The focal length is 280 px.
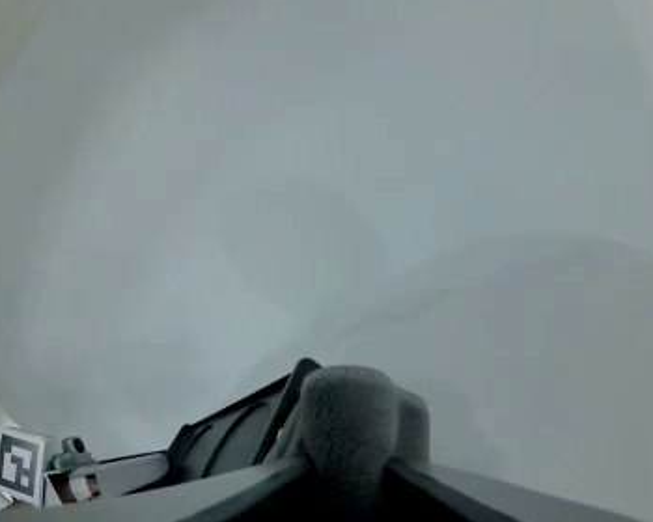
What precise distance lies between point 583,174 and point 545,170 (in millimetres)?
117

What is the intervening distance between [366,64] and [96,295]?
675 millimetres

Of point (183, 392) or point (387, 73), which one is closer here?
point (387, 73)

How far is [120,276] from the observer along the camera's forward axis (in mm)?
499

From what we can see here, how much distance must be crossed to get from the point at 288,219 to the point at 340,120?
191 millimetres

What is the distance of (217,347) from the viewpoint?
53.3 cm

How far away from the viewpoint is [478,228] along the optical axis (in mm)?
512

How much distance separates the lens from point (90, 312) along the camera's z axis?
0.51m

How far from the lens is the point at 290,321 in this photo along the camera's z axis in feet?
1.74

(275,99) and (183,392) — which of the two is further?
(183,392)

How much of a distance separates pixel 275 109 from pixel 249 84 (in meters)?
0.06

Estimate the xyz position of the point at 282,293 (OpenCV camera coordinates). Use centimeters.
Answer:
(-8.2, 5.9, 52.0)

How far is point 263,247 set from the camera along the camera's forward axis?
50.4 cm

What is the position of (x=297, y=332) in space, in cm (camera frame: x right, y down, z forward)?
(-5.8, 13.9, 53.5)

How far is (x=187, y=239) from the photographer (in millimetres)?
495

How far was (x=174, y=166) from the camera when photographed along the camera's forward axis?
1.548 ft

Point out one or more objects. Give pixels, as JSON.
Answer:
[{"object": "grey cloth", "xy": [349, 420]}]
